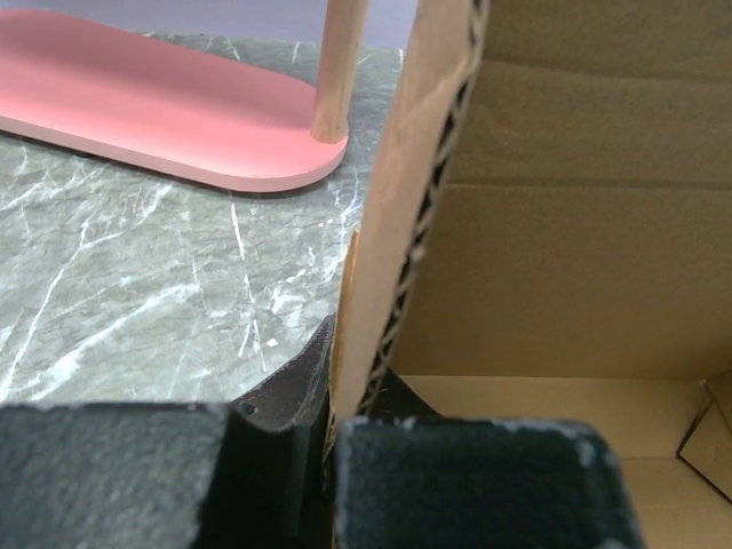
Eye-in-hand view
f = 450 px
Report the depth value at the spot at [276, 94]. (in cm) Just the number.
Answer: 44.2
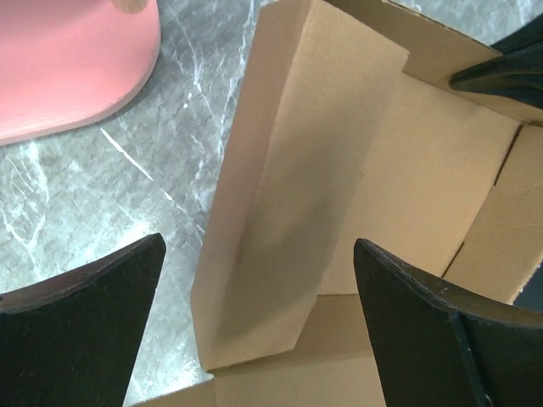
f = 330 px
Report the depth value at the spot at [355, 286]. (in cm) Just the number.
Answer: 29.1
